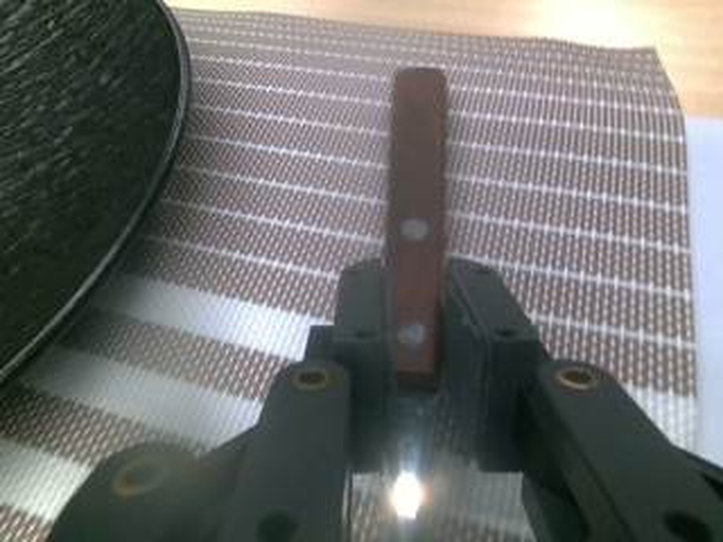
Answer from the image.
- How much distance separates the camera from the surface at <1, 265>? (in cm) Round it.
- approximately 12 centimetres
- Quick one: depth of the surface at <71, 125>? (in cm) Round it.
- approximately 14 centimetres
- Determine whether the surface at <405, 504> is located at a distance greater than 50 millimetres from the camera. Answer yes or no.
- yes
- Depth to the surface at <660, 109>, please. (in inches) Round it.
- approximately 6 inches
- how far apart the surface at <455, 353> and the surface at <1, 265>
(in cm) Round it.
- approximately 11 centimetres
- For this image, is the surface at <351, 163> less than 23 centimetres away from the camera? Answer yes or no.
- yes
